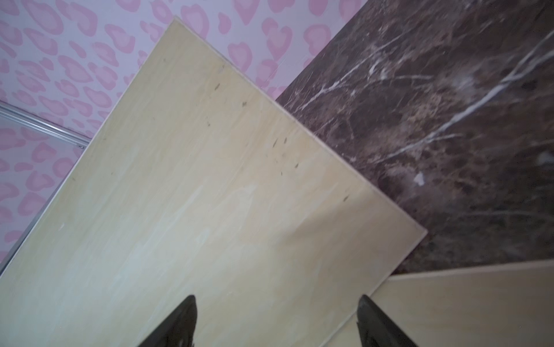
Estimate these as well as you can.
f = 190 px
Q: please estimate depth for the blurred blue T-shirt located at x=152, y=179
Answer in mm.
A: Blurred blue T-shirt not found
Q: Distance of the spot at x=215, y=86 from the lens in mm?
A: 179
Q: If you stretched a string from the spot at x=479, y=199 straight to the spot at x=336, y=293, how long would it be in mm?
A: 128
